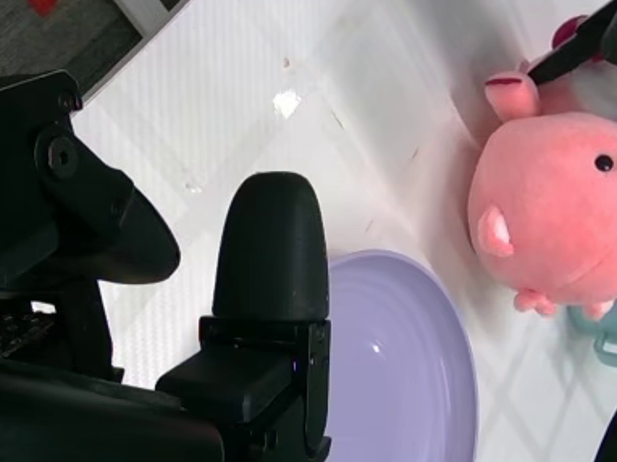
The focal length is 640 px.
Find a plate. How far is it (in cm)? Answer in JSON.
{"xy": [409, 433], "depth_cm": 39.0}
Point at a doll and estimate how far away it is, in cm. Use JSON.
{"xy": [570, 205], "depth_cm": 34.5}
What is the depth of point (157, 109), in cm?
27.2
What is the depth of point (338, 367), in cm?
34.8
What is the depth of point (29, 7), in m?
0.943
